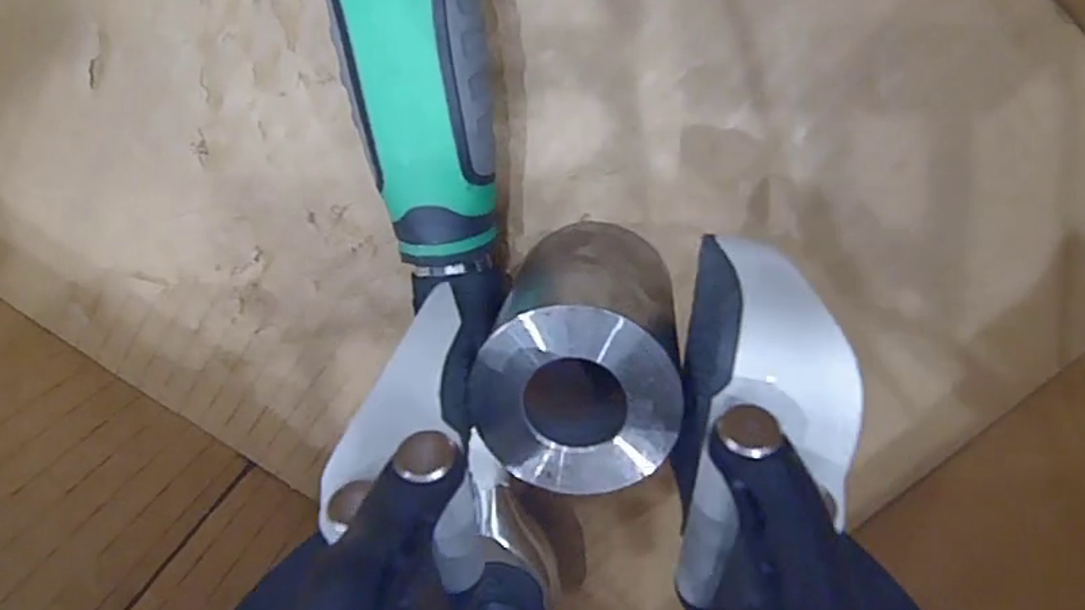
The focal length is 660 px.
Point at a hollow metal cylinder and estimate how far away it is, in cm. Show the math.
Location: (575, 381)
Edge pixels: (477, 357), (677, 357)
Apparent span = 677 − 477 = 200 px
True span ≈ 3.3 cm
Depth = focal length × true span ÷ apparent span = 660 × 3.3 ÷ 200 = 10.9 cm
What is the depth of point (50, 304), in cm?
17.5
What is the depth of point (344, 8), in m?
0.121
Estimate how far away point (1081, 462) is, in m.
0.141
